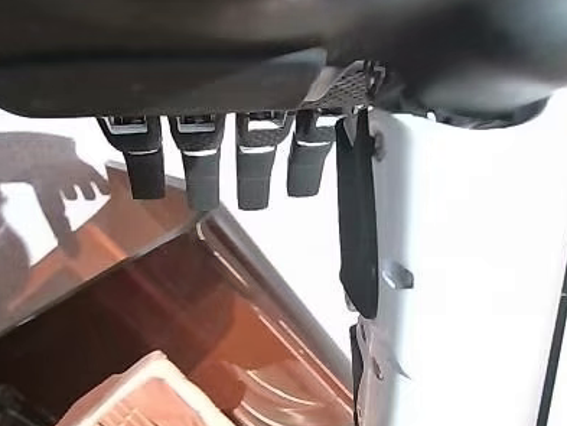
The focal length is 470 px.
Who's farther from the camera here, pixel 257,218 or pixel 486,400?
Pixel 486,400

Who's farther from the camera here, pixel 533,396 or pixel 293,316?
Pixel 533,396

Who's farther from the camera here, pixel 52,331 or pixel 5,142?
Pixel 5,142

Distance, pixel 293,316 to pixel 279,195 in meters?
0.410 metres

